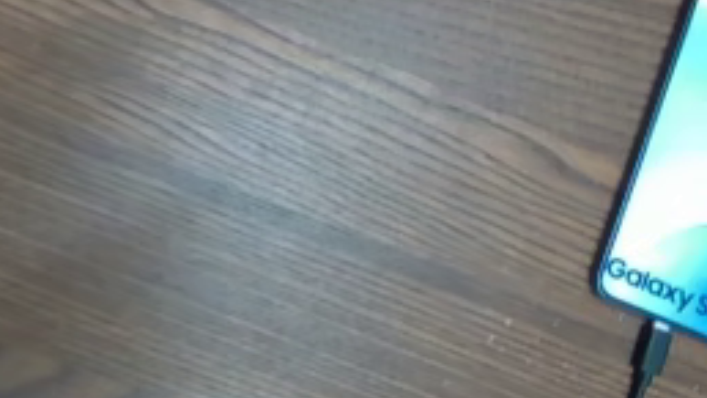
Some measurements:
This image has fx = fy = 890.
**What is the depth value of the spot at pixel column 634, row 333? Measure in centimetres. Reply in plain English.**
It's roughly 42.5 cm from the lens.

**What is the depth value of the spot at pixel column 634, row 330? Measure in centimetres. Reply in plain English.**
It's roughly 42.5 cm from the lens.

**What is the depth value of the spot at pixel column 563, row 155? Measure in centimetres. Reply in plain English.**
It's roughly 41.4 cm from the lens.

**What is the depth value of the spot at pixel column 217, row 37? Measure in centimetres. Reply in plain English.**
It's roughly 37.1 cm from the lens.

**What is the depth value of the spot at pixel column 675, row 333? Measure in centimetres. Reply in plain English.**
It's roughly 43.0 cm from the lens.

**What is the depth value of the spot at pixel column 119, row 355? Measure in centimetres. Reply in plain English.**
It's roughly 36.3 cm from the lens.

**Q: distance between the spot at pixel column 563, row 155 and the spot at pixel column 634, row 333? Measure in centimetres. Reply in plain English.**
I get 8.6 cm.

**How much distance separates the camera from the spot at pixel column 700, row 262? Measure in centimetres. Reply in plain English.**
42.4 cm.

